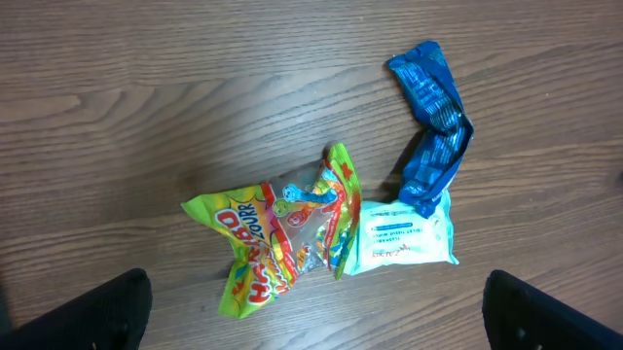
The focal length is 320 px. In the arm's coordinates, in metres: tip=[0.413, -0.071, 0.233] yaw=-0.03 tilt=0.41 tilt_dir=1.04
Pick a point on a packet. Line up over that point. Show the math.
Packet: pixel (401, 238)
Going straight down, the gripper lands at: (268, 190)
Gap right in the image ~ 0.139 m
Gap up in the image ~ -0.056 m
Image right, in the arm's axes = (cos(yaw), sin(yaw)) = (cos(-0.03), sin(-0.03)) = (1.000, -0.030)
Image up, in the arm's axes = (-sin(yaw), cos(yaw)) = (0.030, 1.000)
Move = gap right * image right + gap up * image up = 0.139 * (1.000, -0.030) + (-0.056) * (0.030, 1.000) = (0.137, -0.060) m
New position = tip + move = (0.413, -0.071) + (0.137, -0.060) = (0.550, -0.131) m
Distance to move = sqrt(0.137**2 + (-0.060)**2) = 0.150 m
Already lined up (within 0.02 m)? 0.150 >= 0.02, so no
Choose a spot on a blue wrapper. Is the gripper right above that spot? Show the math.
Blue wrapper: pixel (421, 68)
Going straight down, the gripper lands at: (268, 190)
Gap right in the image ~ 0.153 m
Gap up in the image ~ 0.120 m
Image right, in the arm's axes = (cos(yaw), sin(yaw)) = (cos(-0.03), sin(-0.03)) = (1.000, -0.030)
Image up, in the arm's axes = (-sin(yaw), cos(yaw)) = (0.030, 1.000)
Move = gap right * image right + gap up * image up = 0.153 * (1.000, -0.030) + 0.120 * (0.030, 1.000) = (0.157, 0.115) m
New position = tip + move = (0.413, -0.071) + (0.157, 0.115) = (0.570, 0.044) m
Distance to move = sqrt(0.157**2 + 0.115**2) = 0.195 m
Lined up (within 0.02 m)? 0.195 >= 0.02, so no
